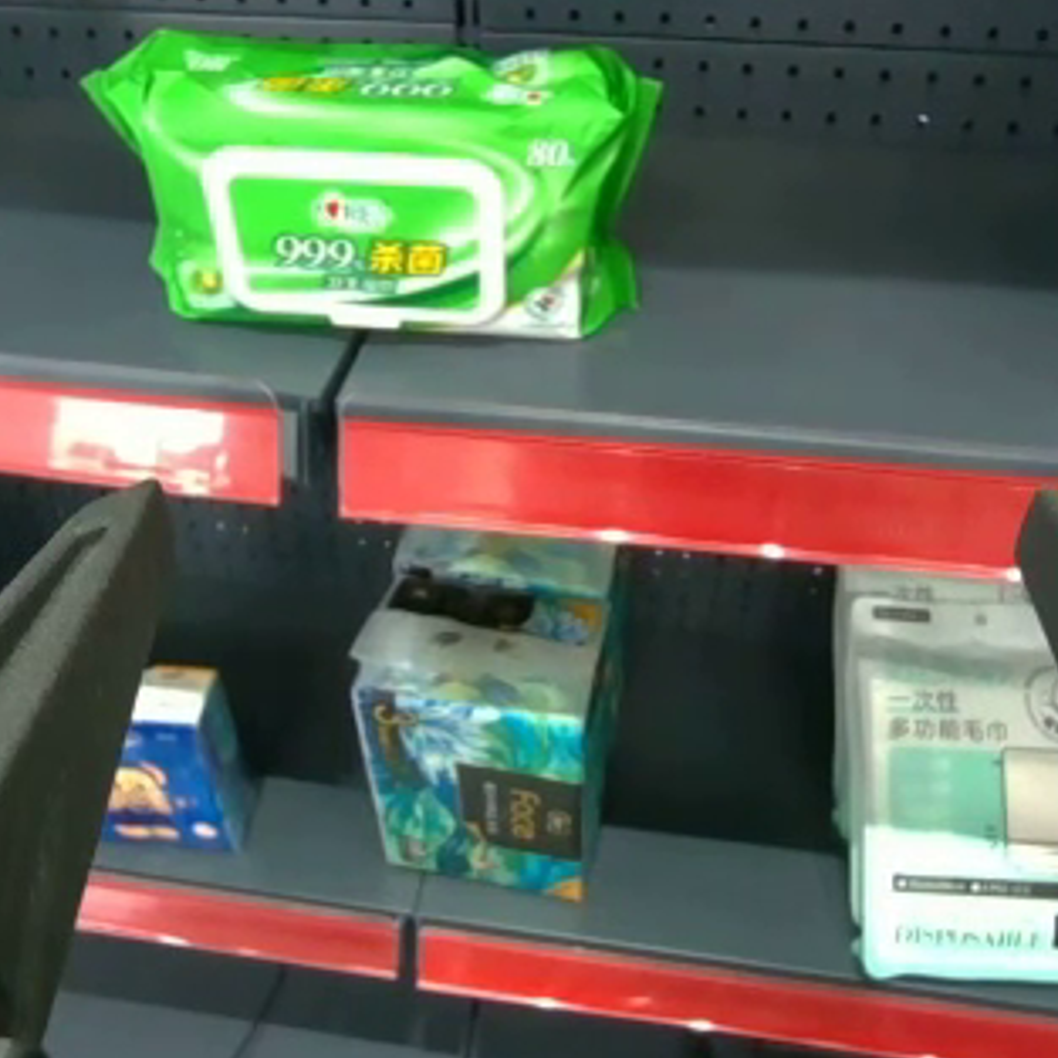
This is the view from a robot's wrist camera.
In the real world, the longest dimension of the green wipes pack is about 0.183 m.
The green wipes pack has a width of 0.111 m.
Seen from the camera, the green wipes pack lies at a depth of 0.416 m.
